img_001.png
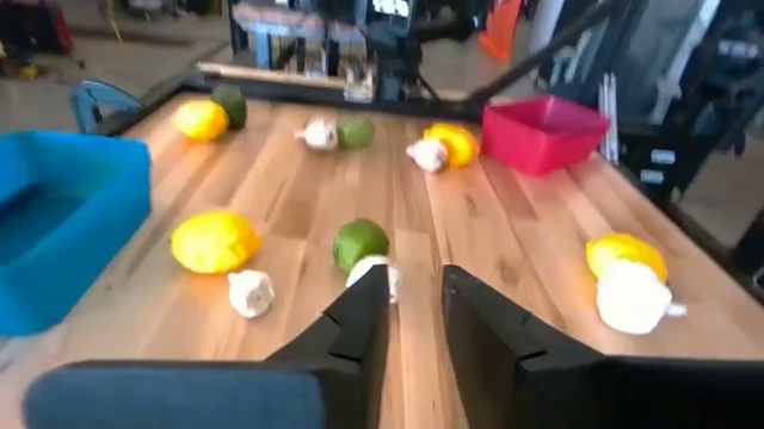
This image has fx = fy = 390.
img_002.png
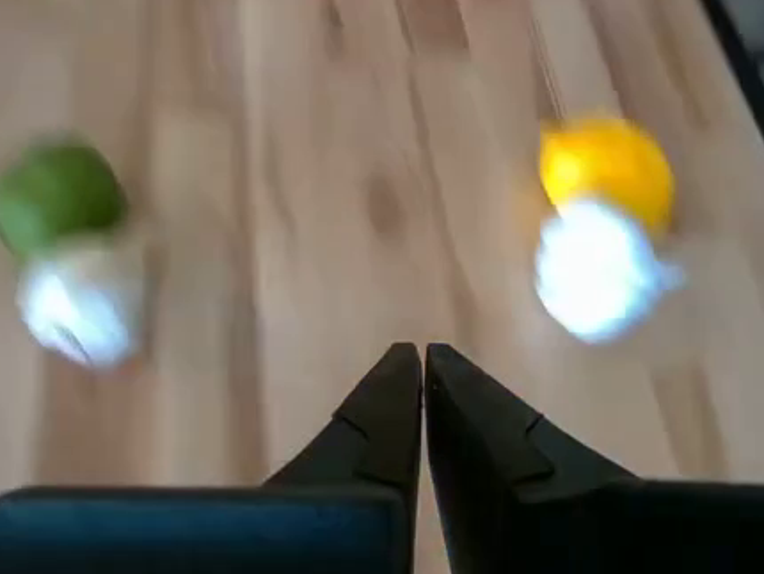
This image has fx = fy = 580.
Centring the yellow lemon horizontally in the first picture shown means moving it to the left.
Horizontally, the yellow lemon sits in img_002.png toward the right.
